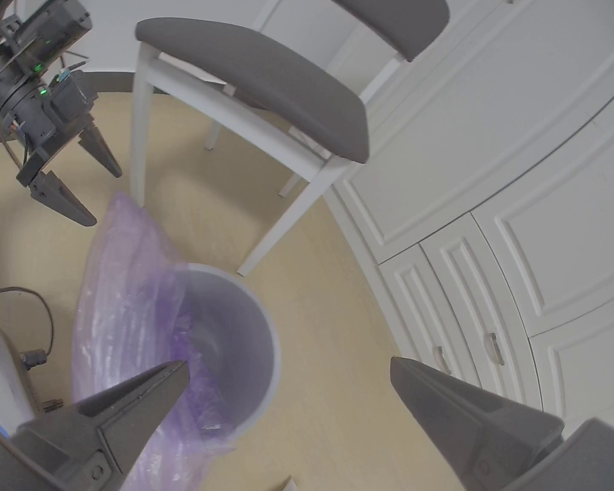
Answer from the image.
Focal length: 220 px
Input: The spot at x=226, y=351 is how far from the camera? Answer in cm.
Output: 36.1
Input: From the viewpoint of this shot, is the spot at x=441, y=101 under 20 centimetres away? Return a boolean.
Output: False
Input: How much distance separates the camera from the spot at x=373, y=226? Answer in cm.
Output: 79.0
